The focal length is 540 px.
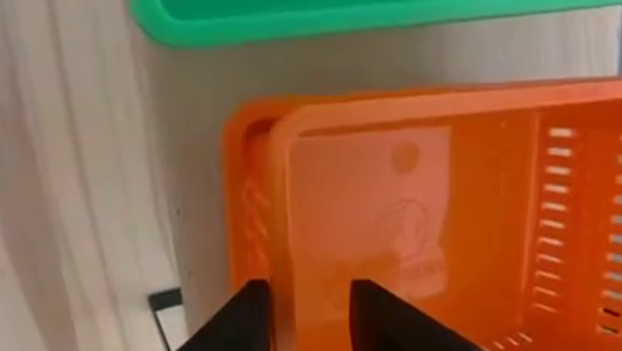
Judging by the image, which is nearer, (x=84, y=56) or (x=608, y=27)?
(x=608, y=27)

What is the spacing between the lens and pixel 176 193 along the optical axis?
0.556 feet

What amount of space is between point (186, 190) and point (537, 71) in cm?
14.9

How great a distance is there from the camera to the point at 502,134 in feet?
0.686

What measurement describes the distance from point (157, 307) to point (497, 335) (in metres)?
0.200

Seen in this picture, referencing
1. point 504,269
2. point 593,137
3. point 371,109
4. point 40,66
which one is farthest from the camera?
point 40,66

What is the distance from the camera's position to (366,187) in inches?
7.55

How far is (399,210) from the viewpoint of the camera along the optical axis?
199 millimetres

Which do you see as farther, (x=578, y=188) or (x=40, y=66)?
(x=40, y=66)

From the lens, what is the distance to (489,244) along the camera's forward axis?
0.218 meters

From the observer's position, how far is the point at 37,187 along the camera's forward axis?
0.283 m

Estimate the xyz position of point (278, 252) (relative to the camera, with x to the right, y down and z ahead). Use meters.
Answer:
(-0.006, 0.015, 0.104)

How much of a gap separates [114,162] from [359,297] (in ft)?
0.781

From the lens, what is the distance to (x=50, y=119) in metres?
0.281

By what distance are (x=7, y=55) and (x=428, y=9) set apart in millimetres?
239

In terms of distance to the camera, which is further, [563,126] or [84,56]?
[84,56]

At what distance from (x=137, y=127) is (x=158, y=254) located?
0.077m

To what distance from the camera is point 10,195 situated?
278mm

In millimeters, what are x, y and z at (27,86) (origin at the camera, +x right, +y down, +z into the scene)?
(-150, -47, 274)

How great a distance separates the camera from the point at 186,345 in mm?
72

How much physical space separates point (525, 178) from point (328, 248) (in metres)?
0.088

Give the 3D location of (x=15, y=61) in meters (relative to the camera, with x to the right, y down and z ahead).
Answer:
(-0.154, -0.059, 0.270)

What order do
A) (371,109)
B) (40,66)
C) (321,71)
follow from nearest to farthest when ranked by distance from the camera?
(371,109) < (321,71) < (40,66)
